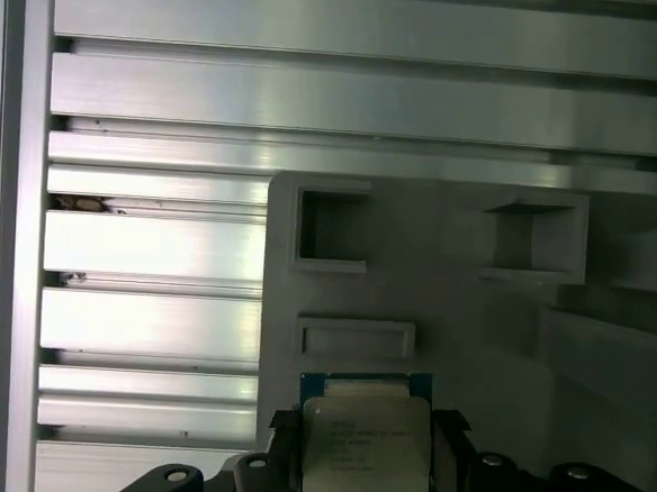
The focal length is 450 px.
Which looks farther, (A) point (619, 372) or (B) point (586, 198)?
(B) point (586, 198)

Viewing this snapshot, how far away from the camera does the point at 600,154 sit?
229 mm

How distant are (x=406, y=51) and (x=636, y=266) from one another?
0.154 meters

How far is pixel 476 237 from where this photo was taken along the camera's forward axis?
0.728ft

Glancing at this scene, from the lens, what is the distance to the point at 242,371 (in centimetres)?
22.8

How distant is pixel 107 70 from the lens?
0.742ft

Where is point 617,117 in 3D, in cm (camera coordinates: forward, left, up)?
(22.8, -15.1, 6.7)

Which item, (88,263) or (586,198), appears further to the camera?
(88,263)

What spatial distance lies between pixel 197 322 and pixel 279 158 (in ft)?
0.306

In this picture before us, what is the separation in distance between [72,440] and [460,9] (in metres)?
0.299

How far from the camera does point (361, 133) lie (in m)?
0.227

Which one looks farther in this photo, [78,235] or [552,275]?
[78,235]

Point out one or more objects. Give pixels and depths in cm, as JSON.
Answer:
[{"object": "cpu", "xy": [365, 446], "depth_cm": 14.1}, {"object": "grey fixture plate", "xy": [452, 307], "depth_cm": 22.2}]

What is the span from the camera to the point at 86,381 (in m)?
0.228

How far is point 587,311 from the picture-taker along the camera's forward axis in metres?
0.222

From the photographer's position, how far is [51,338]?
8.93 inches

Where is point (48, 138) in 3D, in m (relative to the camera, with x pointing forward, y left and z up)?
(0.226, 0.141, 0.054)

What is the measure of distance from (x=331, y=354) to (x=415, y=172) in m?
0.100
